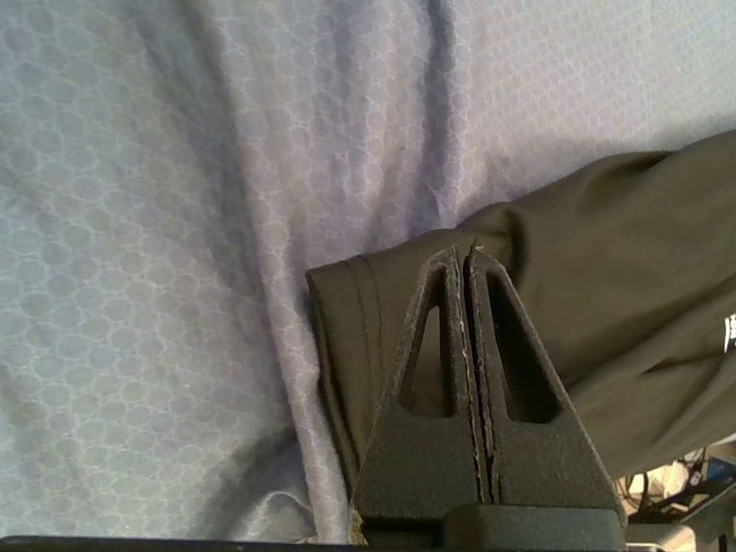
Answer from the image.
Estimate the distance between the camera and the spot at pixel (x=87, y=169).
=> 14.8 centimeters
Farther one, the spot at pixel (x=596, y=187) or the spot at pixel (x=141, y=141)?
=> the spot at pixel (x=596, y=187)
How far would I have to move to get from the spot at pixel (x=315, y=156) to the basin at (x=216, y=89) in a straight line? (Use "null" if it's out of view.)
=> null
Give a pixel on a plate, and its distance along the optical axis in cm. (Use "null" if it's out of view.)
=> null
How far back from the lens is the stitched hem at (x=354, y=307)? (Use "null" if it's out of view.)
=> 15.5 centimeters
